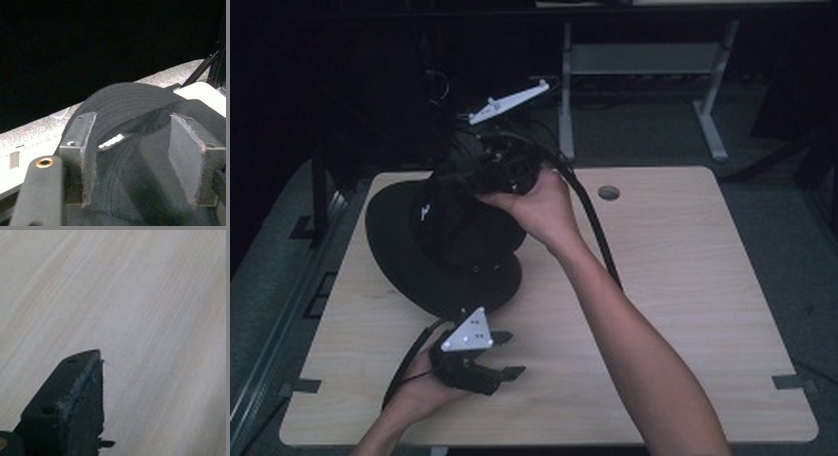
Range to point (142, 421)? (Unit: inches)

That's 6.1 inches.

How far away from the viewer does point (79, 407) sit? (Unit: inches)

Depth: 3.3 inches.

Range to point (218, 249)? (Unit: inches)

Looks like 8.2 inches.

